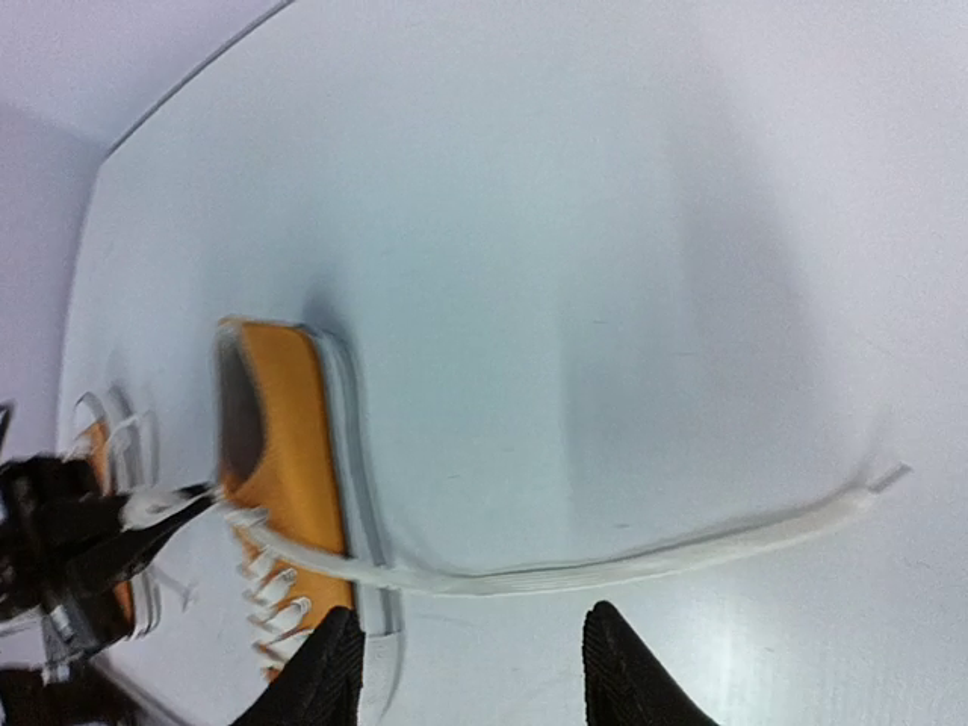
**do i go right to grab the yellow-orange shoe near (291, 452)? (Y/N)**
N

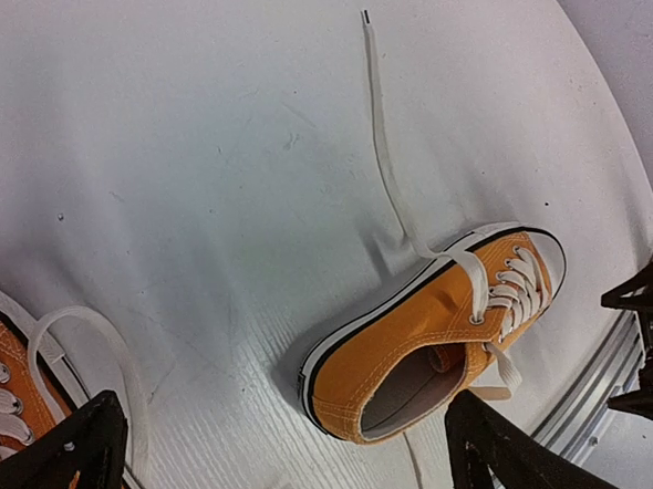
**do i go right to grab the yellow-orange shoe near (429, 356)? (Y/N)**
Y

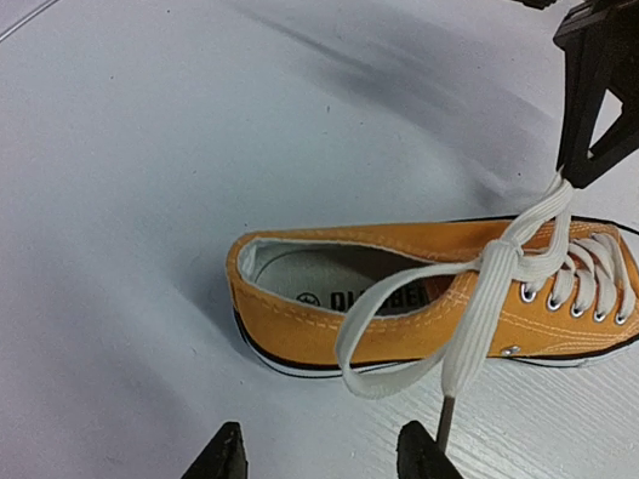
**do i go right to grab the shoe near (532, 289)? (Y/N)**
Y

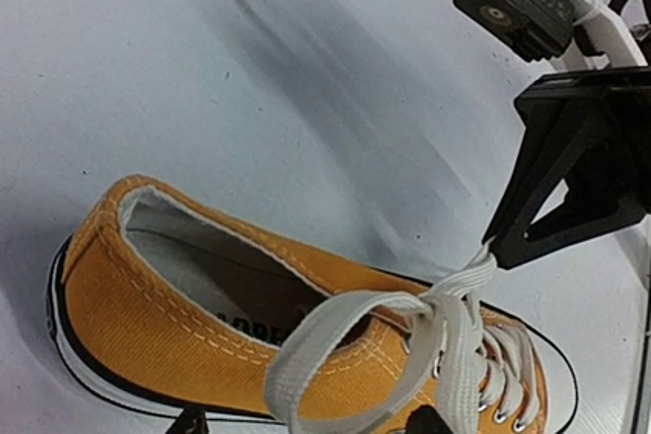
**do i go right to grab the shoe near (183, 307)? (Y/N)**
N

